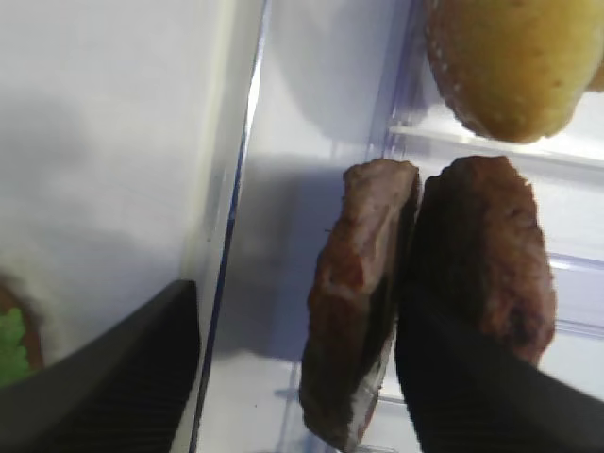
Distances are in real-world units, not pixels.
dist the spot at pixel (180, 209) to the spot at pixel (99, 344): 0.112 metres
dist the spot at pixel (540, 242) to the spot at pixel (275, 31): 0.128 metres
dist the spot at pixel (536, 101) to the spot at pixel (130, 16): 0.152 metres
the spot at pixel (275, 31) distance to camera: 0.185 metres
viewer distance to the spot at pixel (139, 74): 0.185 metres
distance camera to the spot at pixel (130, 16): 0.182 metres
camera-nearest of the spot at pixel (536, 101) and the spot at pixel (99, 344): the spot at pixel (99, 344)
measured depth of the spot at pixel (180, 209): 0.192 metres
